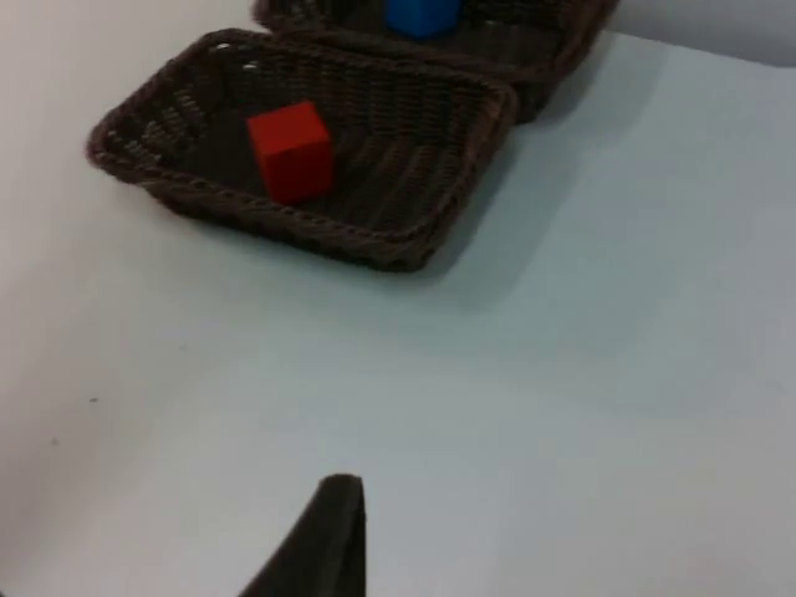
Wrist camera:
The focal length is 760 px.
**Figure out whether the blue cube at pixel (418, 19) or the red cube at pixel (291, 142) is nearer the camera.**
The red cube.

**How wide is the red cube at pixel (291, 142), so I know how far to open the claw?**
5.3 centimetres.

